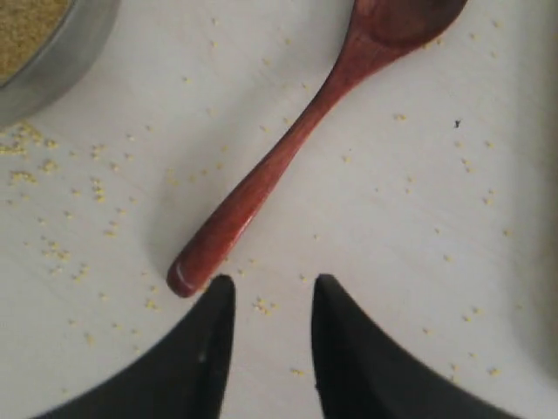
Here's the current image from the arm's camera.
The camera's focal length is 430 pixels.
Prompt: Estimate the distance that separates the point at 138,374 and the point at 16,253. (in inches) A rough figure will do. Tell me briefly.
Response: It's about 6 in.

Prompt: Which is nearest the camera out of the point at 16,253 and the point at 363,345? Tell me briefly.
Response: The point at 363,345.

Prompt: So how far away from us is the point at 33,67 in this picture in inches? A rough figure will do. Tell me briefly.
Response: 5 in.

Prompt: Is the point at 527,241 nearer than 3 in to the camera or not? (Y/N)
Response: N

